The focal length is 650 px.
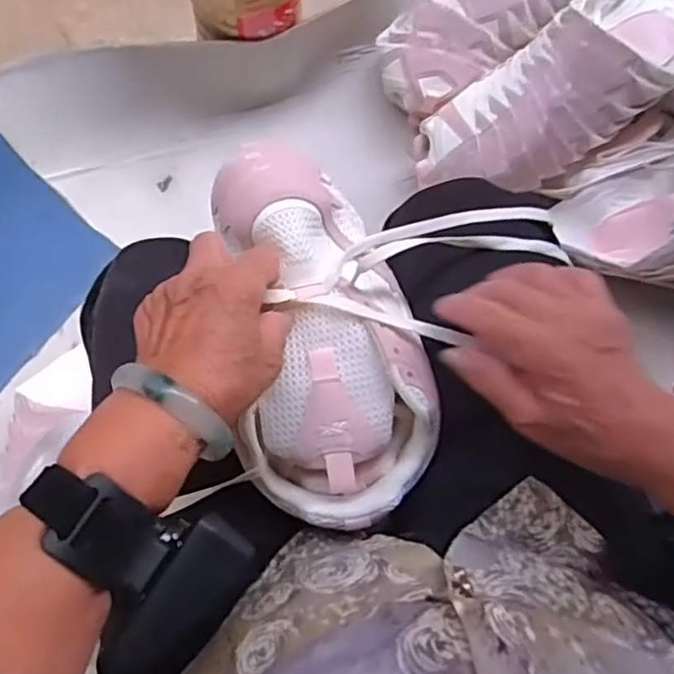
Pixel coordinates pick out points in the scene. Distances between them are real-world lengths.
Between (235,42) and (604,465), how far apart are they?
2.357 feet

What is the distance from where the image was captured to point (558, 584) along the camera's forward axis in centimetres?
35.5

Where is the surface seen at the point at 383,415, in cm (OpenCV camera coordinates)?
(2.3, 4.3, 39.1)

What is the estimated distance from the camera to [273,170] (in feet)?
1.378

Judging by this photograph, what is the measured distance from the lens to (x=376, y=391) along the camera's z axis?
0.391 m

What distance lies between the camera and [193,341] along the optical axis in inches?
12.18

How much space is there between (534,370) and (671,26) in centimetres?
70.2

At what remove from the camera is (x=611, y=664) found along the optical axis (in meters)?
0.249

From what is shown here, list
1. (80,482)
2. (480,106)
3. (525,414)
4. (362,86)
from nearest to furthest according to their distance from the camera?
(80,482)
(525,414)
(480,106)
(362,86)

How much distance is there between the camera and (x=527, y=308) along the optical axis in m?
0.355

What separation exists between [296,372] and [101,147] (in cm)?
64.0

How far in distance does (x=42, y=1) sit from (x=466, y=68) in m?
0.667

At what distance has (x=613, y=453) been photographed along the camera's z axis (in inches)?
13.09

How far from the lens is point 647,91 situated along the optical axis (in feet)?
2.652

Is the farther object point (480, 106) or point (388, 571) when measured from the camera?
point (480, 106)

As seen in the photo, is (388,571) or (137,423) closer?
(137,423)

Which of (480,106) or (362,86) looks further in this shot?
(362,86)

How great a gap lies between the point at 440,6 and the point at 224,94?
314mm

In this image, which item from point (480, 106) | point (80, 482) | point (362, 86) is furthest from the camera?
point (362, 86)

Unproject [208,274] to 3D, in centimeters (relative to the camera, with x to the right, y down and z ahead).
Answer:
(-6.8, -3.3, 32.4)

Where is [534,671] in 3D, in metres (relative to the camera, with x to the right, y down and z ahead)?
(0.065, 0.112, 0.242)

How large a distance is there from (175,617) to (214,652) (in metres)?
0.080

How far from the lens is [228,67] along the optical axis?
0.852 metres
